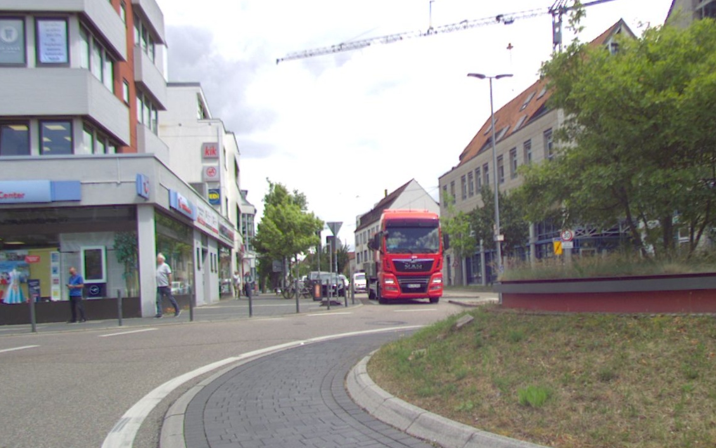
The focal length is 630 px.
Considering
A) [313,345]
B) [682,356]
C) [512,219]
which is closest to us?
[682,356]

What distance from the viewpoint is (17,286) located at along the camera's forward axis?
803 inches

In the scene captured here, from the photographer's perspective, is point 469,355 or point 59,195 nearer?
point 469,355

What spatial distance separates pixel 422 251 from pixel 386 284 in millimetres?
1891

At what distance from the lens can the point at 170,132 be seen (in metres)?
44.0

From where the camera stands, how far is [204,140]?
44.1m

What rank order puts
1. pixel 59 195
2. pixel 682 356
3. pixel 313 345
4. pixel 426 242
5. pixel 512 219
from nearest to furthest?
pixel 682 356
pixel 313 345
pixel 59 195
pixel 426 242
pixel 512 219

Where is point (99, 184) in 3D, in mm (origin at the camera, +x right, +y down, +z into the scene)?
(-7964, -1145, 20390)

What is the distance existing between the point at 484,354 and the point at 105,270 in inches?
657

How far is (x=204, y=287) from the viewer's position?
32.4 m

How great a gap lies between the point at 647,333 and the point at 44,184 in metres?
19.0

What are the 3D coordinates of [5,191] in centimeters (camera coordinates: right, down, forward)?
(-1060, -92, 2005)

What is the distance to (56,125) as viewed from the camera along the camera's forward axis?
23.9 meters

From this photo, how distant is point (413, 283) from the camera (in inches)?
974

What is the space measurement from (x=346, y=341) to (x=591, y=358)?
7.09 m

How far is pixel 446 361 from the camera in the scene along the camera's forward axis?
282 inches

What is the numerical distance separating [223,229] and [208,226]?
601 centimetres

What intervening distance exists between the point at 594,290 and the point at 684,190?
141 centimetres

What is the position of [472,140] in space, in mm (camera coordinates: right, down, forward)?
(11836, -8264, 64922)

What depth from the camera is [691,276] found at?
631 centimetres

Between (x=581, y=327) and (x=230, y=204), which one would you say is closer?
(x=581, y=327)

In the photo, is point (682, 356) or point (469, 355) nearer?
point (682, 356)

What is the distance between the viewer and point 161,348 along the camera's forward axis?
40.2 feet
